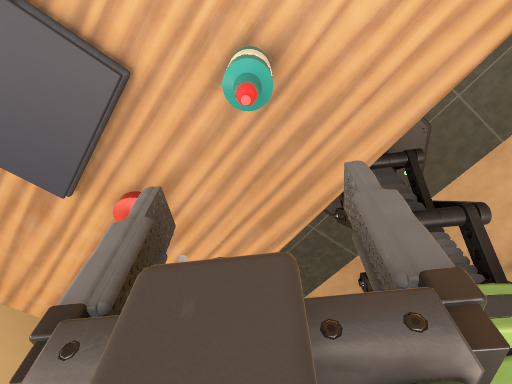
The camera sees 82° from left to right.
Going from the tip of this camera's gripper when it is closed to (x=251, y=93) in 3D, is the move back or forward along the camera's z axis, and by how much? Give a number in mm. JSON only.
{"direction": "forward", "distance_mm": 137}

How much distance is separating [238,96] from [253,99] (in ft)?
0.051

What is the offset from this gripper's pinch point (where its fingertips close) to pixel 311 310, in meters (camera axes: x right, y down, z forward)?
(0.014, 0.025, -0.090)

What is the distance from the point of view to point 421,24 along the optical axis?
0.417m

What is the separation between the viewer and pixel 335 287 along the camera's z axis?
1.893m

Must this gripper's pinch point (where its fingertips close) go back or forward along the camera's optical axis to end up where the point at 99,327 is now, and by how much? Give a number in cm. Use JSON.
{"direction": "back", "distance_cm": 8.5}

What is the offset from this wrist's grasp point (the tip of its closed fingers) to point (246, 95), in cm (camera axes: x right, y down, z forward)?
(-0.8, -9.7, 12.9)

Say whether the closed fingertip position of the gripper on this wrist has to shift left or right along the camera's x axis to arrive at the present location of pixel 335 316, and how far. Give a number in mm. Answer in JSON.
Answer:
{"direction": "right", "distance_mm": 19}

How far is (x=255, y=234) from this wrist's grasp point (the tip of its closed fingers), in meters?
0.475

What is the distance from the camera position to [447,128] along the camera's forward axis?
4.318 ft

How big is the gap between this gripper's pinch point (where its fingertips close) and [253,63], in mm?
224

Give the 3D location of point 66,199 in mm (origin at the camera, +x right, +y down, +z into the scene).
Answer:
(-376, 15, 581)

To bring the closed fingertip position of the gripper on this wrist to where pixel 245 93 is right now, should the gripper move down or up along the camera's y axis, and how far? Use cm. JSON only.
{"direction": "up", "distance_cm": 10.1}

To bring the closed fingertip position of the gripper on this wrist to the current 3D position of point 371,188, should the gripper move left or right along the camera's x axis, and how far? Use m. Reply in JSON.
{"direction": "right", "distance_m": 0.049}

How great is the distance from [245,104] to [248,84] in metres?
0.025

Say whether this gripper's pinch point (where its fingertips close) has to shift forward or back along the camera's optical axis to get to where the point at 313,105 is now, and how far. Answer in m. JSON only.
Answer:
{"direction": "forward", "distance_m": 0.321}

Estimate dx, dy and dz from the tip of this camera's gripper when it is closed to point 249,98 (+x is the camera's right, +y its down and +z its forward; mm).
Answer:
(-5, -94, 130)

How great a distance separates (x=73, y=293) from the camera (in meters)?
0.097

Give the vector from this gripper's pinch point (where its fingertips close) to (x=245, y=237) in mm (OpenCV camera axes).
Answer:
(-22, 96, 471)

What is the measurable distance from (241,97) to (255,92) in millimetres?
21
